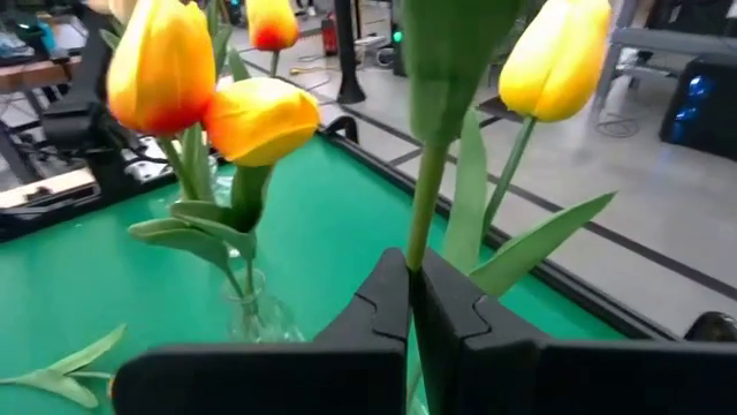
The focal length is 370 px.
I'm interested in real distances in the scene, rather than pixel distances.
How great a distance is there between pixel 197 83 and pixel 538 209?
1962 millimetres

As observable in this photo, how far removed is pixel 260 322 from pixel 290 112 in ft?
0.748

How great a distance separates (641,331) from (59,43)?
215.2 cm

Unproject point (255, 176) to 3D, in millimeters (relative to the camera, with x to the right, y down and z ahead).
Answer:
(-53, -14, 176)

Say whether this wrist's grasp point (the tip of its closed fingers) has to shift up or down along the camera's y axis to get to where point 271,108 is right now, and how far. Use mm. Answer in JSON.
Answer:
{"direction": "up", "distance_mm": 52}

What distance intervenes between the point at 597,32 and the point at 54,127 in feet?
2.203

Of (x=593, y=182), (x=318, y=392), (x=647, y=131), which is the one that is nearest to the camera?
(x=318, y=392)

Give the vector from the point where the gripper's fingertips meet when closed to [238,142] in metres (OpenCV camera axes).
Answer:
(-0.056, -0.041, 0.024)

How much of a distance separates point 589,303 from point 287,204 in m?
0.415

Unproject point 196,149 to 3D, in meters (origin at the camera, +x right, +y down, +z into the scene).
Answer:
(-0.077, -0.026, 0.169)

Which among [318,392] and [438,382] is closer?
[318,392]

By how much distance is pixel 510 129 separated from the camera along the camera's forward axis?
2.550m

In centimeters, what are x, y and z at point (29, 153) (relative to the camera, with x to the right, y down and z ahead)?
(-152.1, -23.3, 166.9)

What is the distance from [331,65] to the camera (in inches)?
153.02

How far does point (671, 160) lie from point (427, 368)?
2688 millimetres

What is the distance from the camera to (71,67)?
1479 mm

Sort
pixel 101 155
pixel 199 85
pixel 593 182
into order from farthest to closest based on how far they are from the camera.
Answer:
pixel 593 182 > pixel 101 155 > pixel 199 85

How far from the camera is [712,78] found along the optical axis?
202.7cm

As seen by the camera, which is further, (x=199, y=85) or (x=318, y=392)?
(x=199, y=85)

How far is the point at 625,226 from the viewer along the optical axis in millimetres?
1712

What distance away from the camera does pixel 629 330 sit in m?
0.353

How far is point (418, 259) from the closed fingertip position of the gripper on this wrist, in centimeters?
1.8

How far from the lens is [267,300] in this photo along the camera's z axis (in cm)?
31.3

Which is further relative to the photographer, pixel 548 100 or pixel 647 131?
pixel 647 131

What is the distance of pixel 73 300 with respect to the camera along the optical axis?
45.0 cm

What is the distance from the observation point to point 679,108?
85.78 inches

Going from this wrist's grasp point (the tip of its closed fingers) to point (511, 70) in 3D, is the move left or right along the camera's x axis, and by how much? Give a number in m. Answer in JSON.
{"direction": "right", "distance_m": 0.046}
